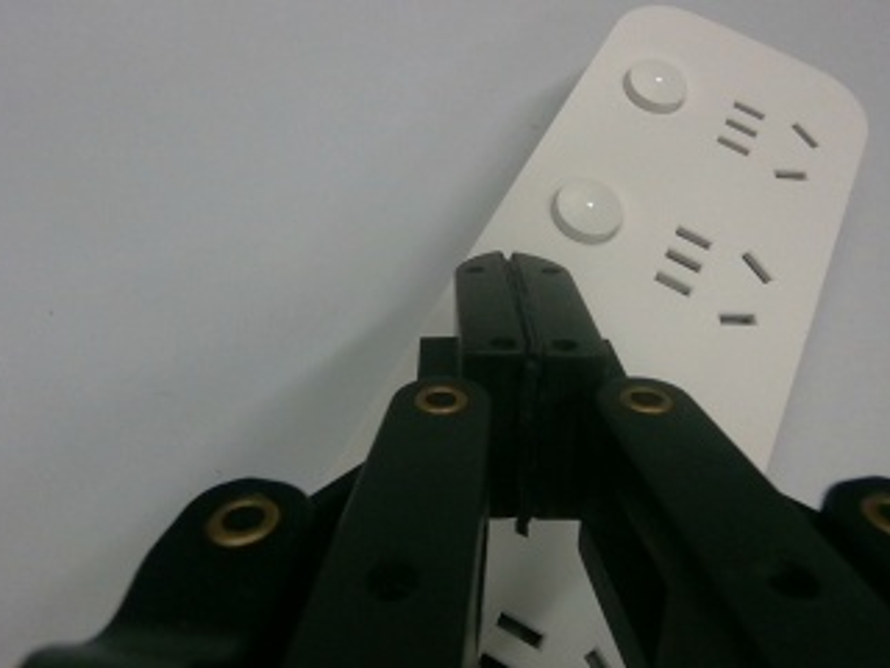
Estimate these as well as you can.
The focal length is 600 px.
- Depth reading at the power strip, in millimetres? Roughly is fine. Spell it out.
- one hundred twenty-eight millimetres
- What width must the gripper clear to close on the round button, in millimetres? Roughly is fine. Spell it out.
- fifteen millimetres
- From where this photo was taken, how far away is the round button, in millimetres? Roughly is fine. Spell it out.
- one hundred twenty-three millimetres
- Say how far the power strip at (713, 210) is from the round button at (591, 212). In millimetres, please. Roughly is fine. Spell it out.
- twenty-eight millimetres
